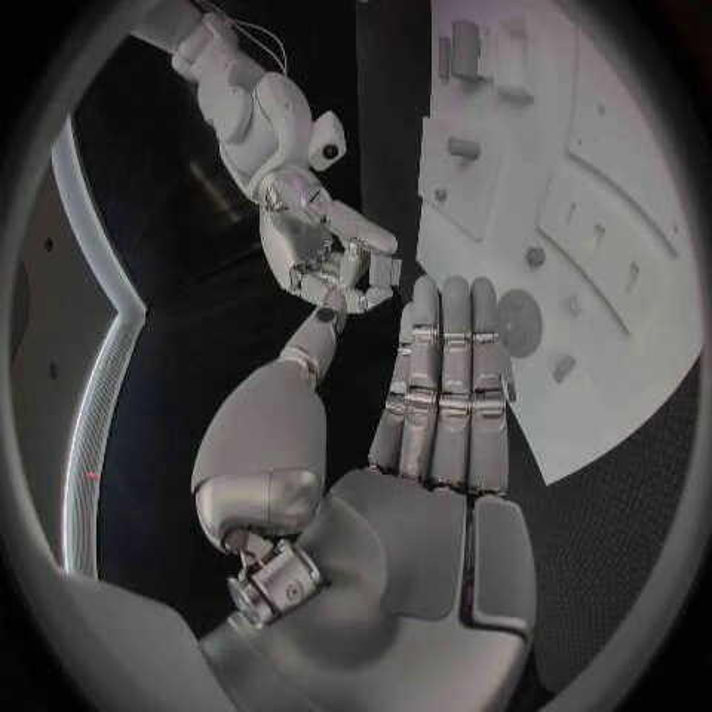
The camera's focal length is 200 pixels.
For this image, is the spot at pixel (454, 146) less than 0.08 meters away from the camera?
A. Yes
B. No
B. No
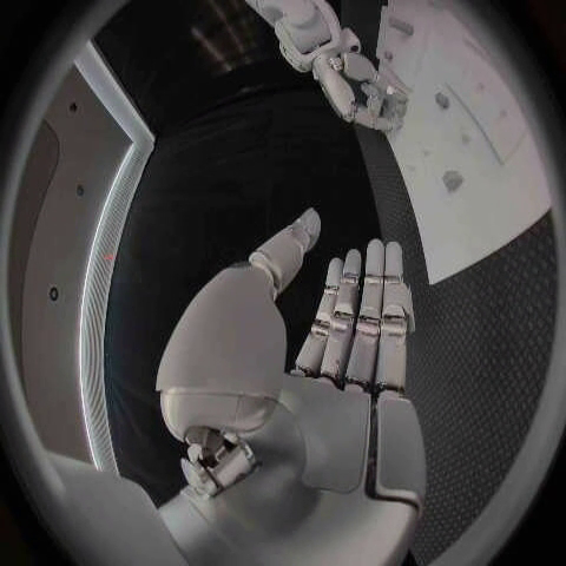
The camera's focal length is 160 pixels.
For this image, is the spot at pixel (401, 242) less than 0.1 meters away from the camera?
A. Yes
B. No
B. No
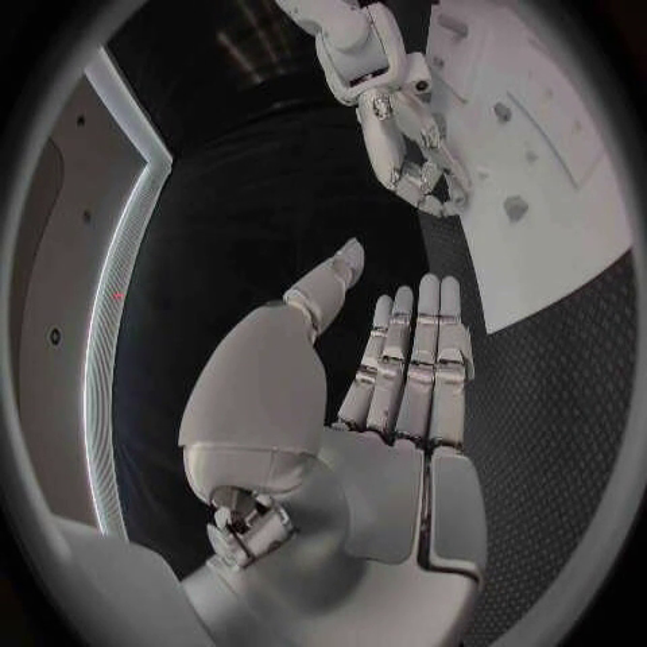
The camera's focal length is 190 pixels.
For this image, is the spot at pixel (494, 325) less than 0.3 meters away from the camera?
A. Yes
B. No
A. Yes
